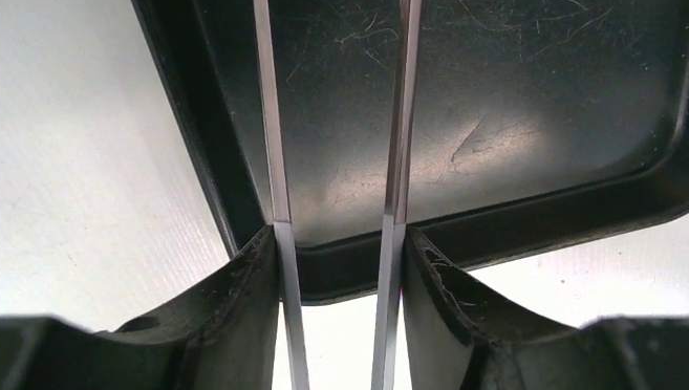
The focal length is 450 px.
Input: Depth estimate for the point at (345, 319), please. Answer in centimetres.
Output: 25.4 centimetres.
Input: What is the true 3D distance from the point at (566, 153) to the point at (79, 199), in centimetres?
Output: 23.1 centimetres.
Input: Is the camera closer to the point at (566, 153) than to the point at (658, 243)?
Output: Yes.
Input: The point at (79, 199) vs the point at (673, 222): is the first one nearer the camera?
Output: Yes.
